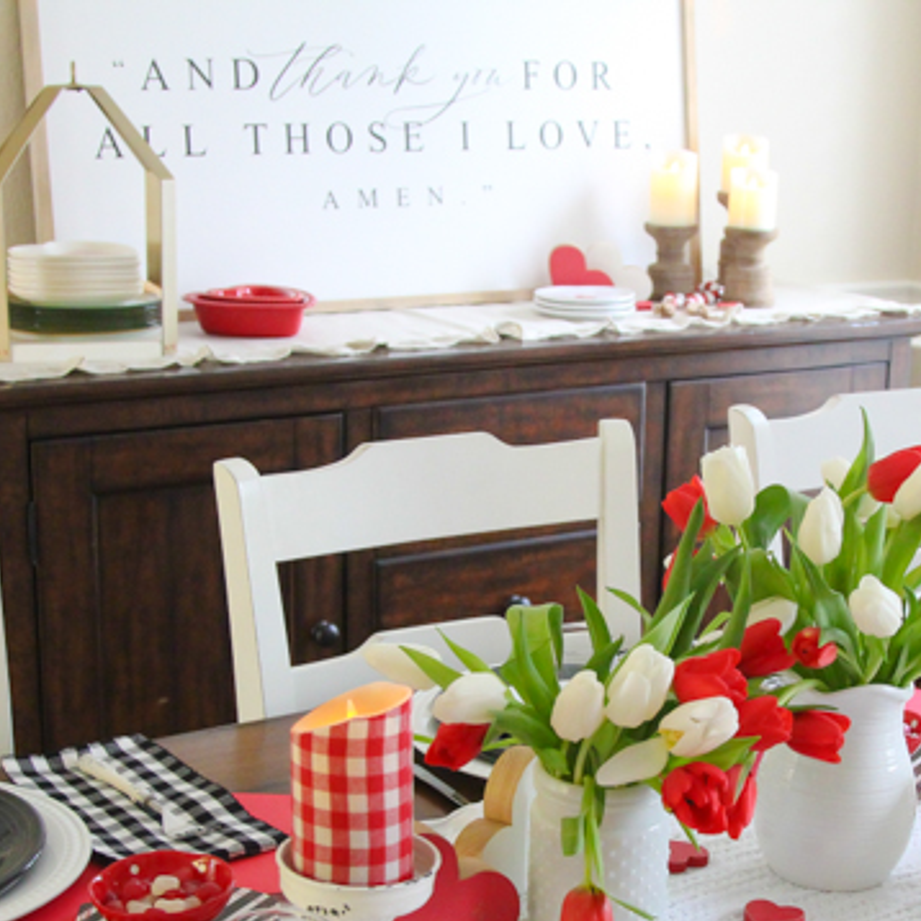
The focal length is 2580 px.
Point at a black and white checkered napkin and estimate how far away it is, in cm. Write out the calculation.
Location: (137, 819)
Opposite edges: (3, 760), (281, 839)
Size in the image = sqrt((281 - 3)**2 + (839 - 760)**2) = 289 px
Actual size ~ 24.0 cm
Distance from the camera = focal length * actual size / size in the image = 2580 * 24.0 / 289 = 214.3 cm
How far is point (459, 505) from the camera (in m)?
2.633
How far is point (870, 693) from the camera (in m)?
2.008
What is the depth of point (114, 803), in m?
2.159
